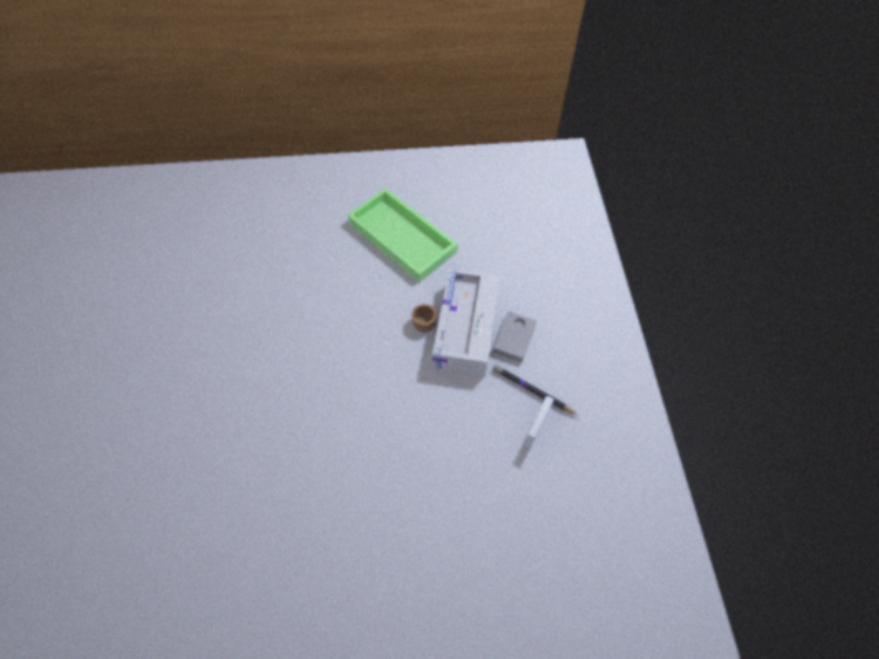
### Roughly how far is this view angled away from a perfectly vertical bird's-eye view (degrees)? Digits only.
31

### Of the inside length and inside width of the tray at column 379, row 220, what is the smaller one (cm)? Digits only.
6.2

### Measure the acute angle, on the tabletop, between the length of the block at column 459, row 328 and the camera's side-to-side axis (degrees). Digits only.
80

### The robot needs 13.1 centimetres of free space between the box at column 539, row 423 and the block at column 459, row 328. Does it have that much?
no

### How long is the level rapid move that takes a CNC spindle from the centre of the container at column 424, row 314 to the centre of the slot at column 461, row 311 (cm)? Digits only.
4.8

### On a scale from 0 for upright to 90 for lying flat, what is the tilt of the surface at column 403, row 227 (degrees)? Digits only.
90

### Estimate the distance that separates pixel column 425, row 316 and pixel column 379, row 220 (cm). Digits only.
17.9

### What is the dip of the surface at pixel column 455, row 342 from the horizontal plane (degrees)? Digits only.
0

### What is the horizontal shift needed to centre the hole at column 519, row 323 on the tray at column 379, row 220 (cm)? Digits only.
21.9

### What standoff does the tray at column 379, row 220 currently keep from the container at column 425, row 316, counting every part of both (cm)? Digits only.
4.9

